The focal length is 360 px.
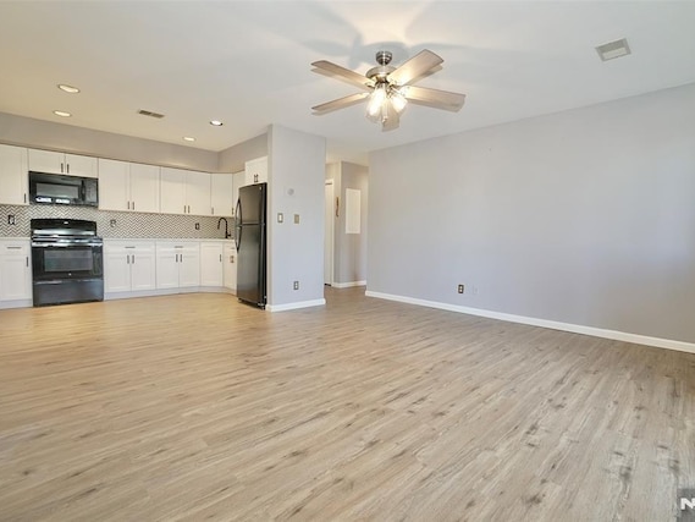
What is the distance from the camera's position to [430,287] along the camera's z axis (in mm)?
5483

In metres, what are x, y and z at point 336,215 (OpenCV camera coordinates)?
(-0.22, -0.95, 7.48)

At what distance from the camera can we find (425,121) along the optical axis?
4584mm

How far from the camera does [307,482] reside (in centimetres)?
155

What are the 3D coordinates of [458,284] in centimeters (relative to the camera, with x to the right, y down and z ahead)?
(163, 34, 512)

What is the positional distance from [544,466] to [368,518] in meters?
0.91

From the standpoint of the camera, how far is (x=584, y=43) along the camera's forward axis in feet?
8.56

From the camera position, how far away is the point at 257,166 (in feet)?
17.7

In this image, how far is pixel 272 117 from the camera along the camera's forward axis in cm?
459

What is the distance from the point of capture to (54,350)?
333 cm

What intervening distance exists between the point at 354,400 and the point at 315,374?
523mm

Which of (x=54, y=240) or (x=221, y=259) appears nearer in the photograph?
(x=54, y=240)

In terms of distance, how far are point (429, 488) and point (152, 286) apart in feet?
19.5

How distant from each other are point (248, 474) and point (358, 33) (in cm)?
286

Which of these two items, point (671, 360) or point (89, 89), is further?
point (89, 89)

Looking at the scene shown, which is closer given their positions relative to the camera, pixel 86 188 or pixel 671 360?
pixel 671 360

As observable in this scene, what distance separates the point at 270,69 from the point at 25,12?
167 centimetres

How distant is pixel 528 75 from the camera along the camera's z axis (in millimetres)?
3164

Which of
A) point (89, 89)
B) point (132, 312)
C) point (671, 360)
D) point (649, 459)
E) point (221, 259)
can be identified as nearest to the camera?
point (649, 459)

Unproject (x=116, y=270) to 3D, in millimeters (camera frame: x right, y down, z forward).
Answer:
(-3639, 153, 5807)

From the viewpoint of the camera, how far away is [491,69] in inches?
121

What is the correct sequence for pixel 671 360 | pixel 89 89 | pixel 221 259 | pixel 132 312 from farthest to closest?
pixel 221 259
pixel 132 312
pixel 89 89
pixel 671 360

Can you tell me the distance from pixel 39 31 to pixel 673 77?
208 inches
